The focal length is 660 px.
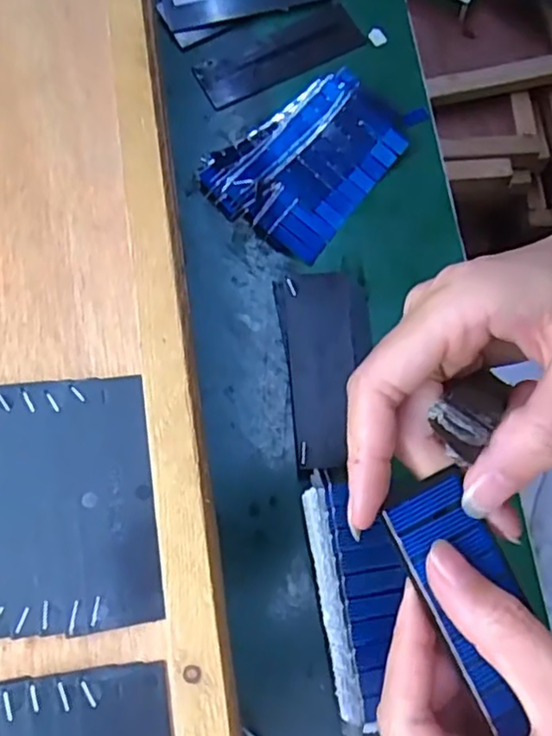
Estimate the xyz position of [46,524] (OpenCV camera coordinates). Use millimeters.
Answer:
(-85, 58, 241)

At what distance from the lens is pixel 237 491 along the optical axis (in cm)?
29.9

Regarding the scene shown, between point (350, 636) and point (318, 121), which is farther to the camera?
point (318, 121)

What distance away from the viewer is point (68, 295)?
27.2 centimetres

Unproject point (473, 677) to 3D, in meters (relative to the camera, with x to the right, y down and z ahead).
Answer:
(0.058, 0.092, 0.193)

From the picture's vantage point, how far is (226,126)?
1.139ft

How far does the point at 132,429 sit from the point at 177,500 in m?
0.04

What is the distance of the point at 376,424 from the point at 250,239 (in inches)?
6.51

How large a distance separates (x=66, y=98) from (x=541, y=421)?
0.24m

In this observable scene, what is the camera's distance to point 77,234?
0.918 feet

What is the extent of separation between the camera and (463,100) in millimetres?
608

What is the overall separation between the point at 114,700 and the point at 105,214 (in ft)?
0.62

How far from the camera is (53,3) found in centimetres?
30.9

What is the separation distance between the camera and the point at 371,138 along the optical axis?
339mm

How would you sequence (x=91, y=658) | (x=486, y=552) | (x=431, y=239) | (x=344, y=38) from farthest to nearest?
(x=344, y=38)
(x=431, y=239)
(x=91, y=658)
(x=486, y=552)

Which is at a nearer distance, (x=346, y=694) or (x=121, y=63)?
(x=346, y=694)

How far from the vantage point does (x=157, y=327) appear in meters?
0.25

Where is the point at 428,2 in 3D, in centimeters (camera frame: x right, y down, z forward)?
(14.0, -33.4, 60.7)

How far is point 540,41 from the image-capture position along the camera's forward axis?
0.59 meters

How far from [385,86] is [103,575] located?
281 millimetres

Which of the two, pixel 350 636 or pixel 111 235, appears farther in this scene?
pixel 111 235

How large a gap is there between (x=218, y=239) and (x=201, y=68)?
0.10 meters

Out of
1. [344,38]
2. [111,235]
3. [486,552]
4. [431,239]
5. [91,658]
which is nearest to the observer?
[486,552]
